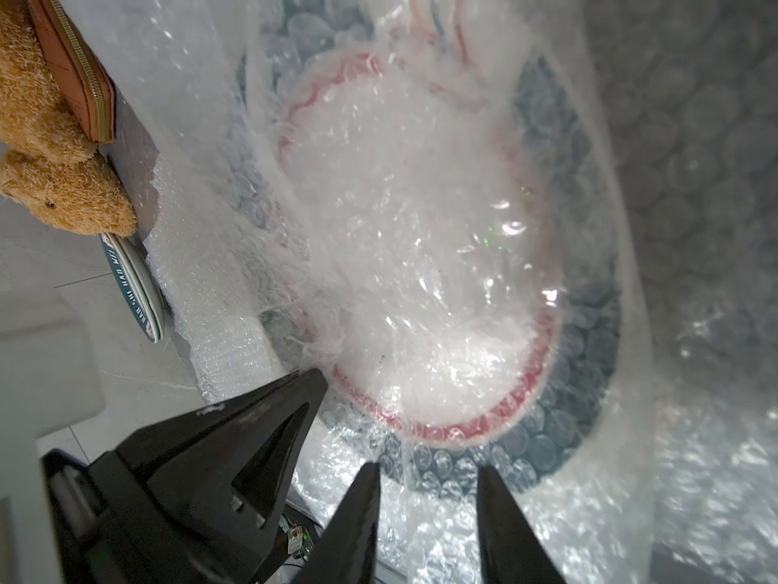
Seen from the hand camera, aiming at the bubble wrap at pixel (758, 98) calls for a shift up.
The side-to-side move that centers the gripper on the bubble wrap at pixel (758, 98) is 6.9 centimeters right.
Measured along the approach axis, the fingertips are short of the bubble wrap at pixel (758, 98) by 1.8 centimeters.
